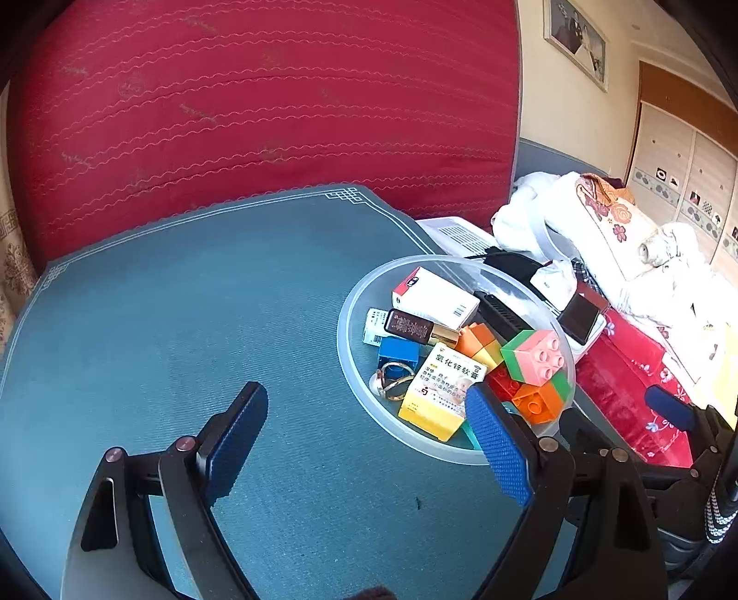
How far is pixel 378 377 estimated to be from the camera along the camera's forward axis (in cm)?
21.2

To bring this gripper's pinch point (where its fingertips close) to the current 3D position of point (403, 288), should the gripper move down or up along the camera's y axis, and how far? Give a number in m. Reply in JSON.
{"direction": "up", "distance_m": 0.054}

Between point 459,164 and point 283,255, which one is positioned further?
point 459,164

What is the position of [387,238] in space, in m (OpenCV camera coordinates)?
(0.034, -0.105, 0.417)

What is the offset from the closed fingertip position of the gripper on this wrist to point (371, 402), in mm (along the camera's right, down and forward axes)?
(5, 29, 54)

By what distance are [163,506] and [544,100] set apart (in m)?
2.047

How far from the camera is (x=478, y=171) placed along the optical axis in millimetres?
867

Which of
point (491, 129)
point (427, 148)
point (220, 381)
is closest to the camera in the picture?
point (220, 381)

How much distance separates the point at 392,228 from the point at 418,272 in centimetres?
17.6

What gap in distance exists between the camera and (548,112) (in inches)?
44.22

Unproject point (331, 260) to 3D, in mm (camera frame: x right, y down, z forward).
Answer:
(-42, -63, 366)

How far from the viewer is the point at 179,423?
0.606 ft

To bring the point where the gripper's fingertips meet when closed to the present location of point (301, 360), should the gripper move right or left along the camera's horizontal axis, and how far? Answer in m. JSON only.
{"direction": "left", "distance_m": 0.056}

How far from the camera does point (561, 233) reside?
873 mm

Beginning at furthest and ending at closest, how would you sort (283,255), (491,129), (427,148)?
(491,129), (427,148), (283,255)

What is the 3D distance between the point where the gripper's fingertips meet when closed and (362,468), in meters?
0.095

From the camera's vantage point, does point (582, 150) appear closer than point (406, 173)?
No

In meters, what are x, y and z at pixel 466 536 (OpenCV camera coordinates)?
(0.072, 0.159, 0.141)

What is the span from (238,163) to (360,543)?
2.189ft

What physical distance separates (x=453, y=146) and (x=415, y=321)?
78.9 centimetres

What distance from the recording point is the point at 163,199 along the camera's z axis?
470 mm

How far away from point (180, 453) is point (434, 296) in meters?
0.245

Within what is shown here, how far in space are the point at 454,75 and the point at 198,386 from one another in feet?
3.194

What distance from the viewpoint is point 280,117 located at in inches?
19.95

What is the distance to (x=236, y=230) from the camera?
1.372 ft

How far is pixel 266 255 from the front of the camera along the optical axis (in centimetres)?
36.7
